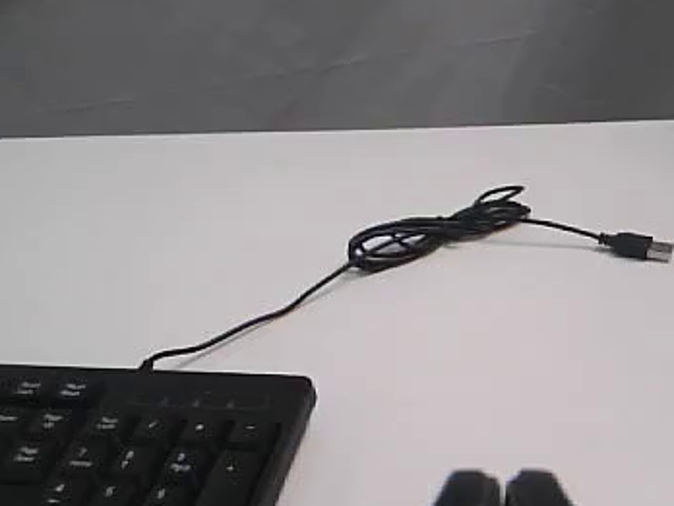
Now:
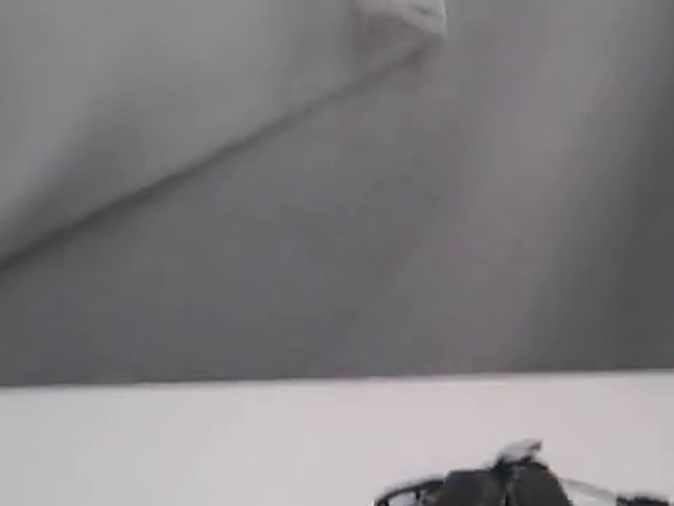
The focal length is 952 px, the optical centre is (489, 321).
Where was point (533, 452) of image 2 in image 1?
[513, 195]
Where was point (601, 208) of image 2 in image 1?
out of view
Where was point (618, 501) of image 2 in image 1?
[600, 238]
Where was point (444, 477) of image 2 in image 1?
[422, 218]
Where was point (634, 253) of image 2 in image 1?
[624, 1]
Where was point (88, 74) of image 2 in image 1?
out of view
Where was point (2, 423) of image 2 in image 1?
out of view
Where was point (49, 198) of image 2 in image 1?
out of view
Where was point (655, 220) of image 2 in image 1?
out of view
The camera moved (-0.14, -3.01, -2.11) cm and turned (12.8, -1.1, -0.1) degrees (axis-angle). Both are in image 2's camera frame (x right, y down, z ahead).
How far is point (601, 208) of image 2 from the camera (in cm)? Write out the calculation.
Match in image 1: out of view, so can't triangulate
Depth ≈ 113.1 cm
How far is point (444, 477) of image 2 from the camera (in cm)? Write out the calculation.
Match in image 1: (422, 218)
Lens distortion: small
With the camera's turn undone = (422, 218) rotated by (-12.8, 1.1, 0.1) degrees = (440, 431)
Shift in y = 431 − 477 = -46 px
Pixels from centre = 431 − 321 = 110 px
Depth = (focal length × move down − pixels from centre × move ahead) / shift = (952 × (-3.01) − 110 × (-2.11)) / (-46) = (-2865.52 − (-232.1)) / (-46) = -2633.42 / (-46) = 57.2 cm
